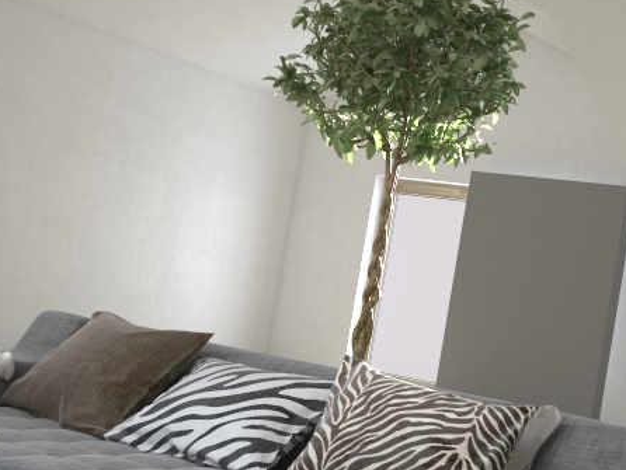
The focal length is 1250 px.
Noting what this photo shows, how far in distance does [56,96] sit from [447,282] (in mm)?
3977

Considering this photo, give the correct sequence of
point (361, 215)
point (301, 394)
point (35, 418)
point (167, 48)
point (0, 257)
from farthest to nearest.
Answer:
point (361, 215) > point (167, 48) > point (0, 257) > point (35, 418) > point (301, 394)

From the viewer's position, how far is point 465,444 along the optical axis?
2.72 metres

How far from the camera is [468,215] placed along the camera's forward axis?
1150 cm

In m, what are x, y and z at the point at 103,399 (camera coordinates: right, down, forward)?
(-0.56, 0.45, 3.49)

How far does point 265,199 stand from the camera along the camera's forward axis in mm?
12846

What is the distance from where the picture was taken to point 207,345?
12.2 ft

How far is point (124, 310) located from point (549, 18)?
207 inches

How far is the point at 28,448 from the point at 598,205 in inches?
326

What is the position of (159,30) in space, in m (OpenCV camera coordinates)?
(-1.28, -1.74, 11.10)

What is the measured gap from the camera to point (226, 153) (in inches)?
486

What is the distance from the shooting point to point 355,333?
12.8 feet

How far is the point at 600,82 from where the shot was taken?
7.86m

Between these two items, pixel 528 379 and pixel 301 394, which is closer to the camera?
pixel 301 394

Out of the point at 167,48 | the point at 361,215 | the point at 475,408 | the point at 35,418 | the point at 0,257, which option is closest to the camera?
the point at 475,408

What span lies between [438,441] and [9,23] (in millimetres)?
8254

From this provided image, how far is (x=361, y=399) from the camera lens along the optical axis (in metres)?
2.91

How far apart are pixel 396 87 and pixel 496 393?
778 centimetres

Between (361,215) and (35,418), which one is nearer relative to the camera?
(35,418)

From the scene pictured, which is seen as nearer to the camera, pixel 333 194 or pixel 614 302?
pixel 614 302

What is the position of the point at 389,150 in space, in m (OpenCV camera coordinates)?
(0.24, -0.27, 3.97)

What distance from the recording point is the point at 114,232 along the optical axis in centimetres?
1133

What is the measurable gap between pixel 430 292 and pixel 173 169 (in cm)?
270
